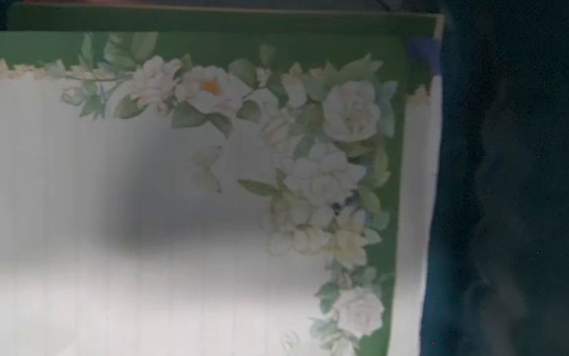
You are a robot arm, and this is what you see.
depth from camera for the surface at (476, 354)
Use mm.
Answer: 142 mm
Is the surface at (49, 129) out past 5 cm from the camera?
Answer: yep
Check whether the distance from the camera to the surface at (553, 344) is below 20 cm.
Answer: yep
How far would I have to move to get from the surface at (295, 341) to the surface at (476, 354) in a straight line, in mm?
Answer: 49 mm
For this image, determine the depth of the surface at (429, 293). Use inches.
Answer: 5.8 in
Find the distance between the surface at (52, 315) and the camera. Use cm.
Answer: 12.9 cm
